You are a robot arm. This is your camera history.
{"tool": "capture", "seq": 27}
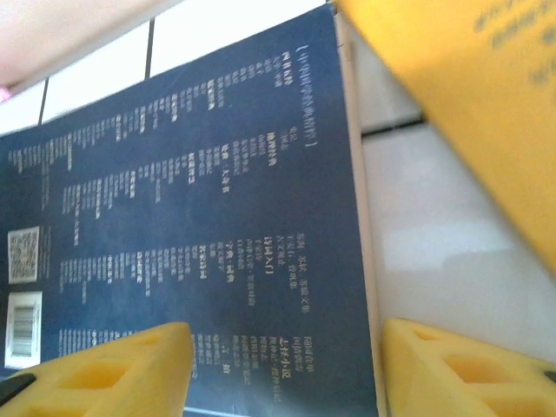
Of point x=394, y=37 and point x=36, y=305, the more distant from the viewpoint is point x=36, y=305.
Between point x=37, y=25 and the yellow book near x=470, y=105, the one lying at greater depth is point x=37, y=25.
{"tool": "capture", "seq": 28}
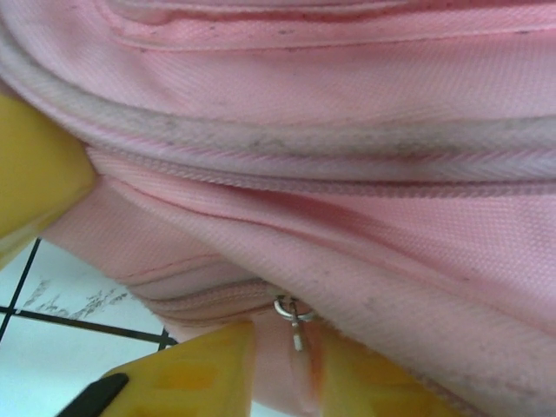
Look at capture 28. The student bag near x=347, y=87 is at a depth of 7 cm.
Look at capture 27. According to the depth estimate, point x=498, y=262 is 9 cm from the camera.
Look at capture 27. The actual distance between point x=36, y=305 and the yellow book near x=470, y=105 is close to 19 cm.
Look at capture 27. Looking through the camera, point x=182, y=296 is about 12 cm away.
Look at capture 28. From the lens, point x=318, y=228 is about 7 cm away.
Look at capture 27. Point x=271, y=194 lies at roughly 11 cm from the camera.
